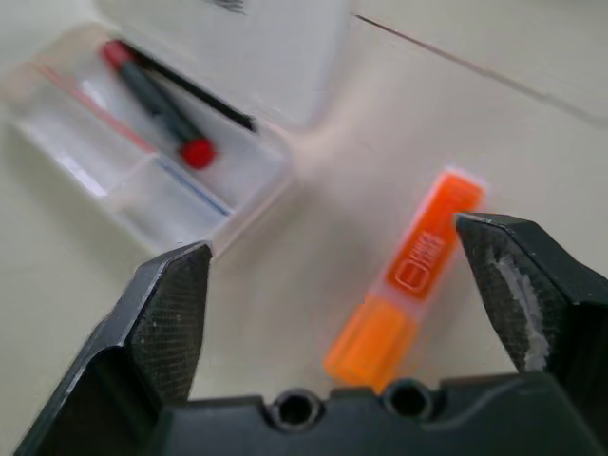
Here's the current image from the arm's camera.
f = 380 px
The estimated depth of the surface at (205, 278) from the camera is 0.102 meters.
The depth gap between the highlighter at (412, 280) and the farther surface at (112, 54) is 0.066 meters.
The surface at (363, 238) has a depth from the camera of 0.186 meters.
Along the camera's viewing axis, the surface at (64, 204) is 0.197 meters out.
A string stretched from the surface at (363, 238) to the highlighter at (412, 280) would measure 0.036 meters.
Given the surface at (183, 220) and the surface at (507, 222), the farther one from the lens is the surface at (183, 220).
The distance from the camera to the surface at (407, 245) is 0.166 meters.
